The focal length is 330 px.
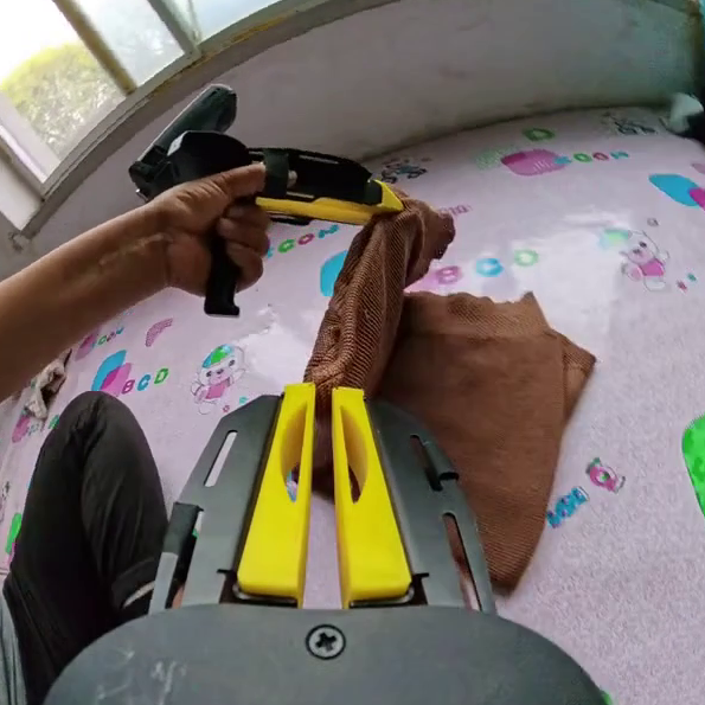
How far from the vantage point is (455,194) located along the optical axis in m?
0.58

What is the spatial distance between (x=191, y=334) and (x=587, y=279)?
68.6 cm

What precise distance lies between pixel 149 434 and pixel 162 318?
1.140 ft

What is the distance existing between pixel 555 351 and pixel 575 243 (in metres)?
0.22

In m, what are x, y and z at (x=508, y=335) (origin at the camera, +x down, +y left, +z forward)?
(-0.020, -0.168, 0.337)

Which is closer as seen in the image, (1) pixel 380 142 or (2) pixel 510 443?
(2) pixel 510 443

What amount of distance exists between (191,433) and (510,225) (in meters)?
0.59

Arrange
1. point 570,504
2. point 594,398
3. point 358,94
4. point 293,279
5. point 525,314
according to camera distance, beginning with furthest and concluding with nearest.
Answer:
1. point 358,94
2. point 293,279
3. point 525,314
4. point 594,398
5. point 570,504

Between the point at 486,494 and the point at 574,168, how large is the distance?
643 mm

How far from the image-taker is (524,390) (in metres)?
0.30

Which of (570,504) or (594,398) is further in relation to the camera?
(594,398)

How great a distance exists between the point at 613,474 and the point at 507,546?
122 millimetres

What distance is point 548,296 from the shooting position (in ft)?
1.24

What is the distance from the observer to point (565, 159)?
552mm

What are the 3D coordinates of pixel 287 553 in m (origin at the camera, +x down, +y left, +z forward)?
(0.040, 0.013, 0.058)

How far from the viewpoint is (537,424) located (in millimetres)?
275

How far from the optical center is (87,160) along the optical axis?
0.70 meters

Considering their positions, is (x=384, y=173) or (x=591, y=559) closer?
(x=591, y=559)

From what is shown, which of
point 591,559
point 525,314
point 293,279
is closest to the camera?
point 591,559

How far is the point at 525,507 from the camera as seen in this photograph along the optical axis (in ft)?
0.78

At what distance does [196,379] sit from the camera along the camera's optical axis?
531 mm

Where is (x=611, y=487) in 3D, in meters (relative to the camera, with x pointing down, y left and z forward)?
(0.113, -0.236, 0.230)

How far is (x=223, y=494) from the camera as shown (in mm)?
69
